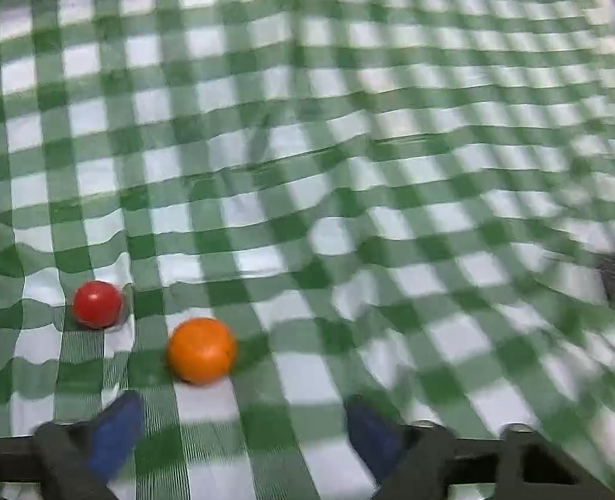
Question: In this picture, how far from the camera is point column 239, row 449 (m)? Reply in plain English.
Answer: Looks like 0.194 m.

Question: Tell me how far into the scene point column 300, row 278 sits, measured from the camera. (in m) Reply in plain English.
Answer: About 0.316 m from the camera.

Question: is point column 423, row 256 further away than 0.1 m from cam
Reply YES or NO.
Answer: YES.

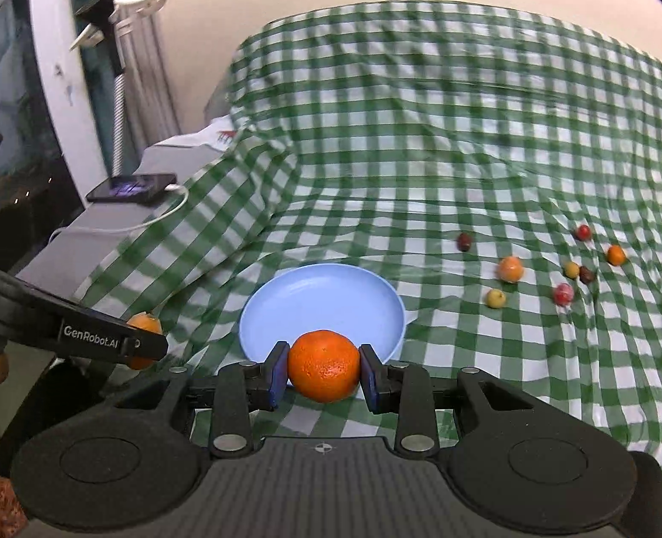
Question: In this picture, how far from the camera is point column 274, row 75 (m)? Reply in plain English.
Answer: Looks like 0.639 m.

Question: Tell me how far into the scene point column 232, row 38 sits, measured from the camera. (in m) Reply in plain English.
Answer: About 0.781 m from the camera.

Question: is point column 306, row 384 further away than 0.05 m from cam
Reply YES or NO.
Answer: YES.

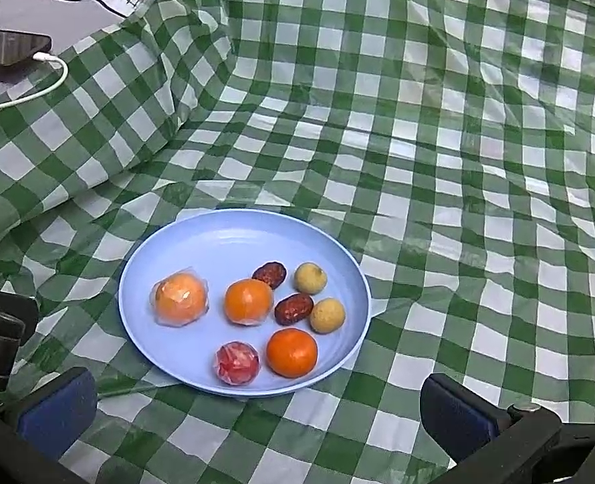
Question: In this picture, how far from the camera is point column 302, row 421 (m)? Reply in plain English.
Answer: Looks like 0.335 m.

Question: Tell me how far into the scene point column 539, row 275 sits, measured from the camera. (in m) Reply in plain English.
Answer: About 0.475 m from the camera.

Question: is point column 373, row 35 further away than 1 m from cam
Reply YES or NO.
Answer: NO.

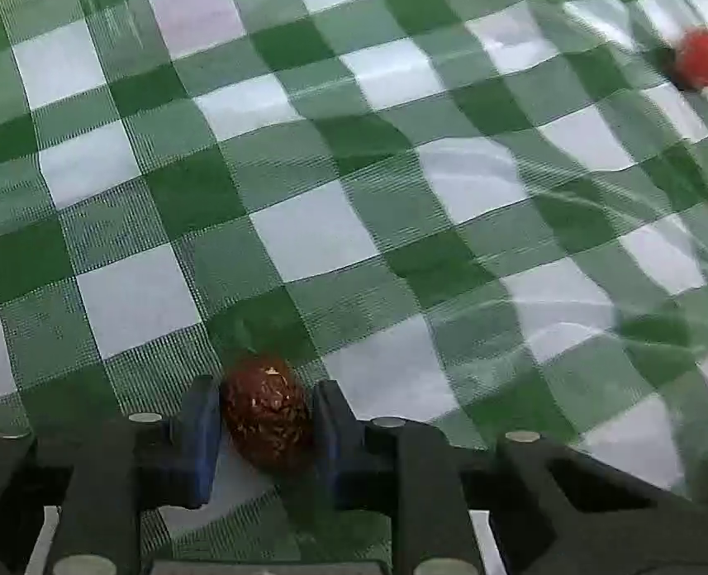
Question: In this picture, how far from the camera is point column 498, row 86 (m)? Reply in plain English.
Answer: Looks like 0.238 m.

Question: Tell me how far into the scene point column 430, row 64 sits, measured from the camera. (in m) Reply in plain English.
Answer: About 0.238 m from the camera.

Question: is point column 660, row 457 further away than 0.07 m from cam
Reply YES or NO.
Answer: YES.

